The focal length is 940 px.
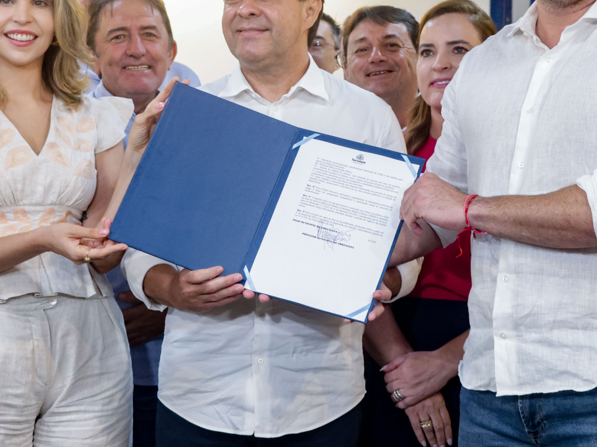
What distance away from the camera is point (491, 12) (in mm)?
5030

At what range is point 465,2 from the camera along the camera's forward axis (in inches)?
115

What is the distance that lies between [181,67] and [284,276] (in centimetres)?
199

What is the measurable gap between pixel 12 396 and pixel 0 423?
0.05m

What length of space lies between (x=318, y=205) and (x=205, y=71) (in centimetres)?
347

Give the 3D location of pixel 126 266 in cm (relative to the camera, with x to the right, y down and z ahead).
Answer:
(-41, 10, 226)

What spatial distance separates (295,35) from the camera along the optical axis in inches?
88.2

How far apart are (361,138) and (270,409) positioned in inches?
26.0

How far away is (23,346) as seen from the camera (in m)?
1.95

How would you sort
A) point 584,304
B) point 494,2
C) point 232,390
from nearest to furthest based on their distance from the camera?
point 584,304, point 232,390, point 494,2

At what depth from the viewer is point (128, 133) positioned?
2584 mm

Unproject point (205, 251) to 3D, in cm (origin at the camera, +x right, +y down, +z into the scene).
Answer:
(-19, 6, 196)

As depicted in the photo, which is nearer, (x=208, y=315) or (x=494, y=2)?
(x=208, y=315)

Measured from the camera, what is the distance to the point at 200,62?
17.3 ft

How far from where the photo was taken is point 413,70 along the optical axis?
3.20 m

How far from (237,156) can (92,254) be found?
0.36 meters

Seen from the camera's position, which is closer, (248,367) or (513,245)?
(513,245)

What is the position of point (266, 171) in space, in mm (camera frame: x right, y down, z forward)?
(-66, -110, 1978)

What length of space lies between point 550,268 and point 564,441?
0.31 metres

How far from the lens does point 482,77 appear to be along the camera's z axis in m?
1.92

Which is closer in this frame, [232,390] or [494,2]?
[232,390]

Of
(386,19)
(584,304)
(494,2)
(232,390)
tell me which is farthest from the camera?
(494,2)

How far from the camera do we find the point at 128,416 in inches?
82.9
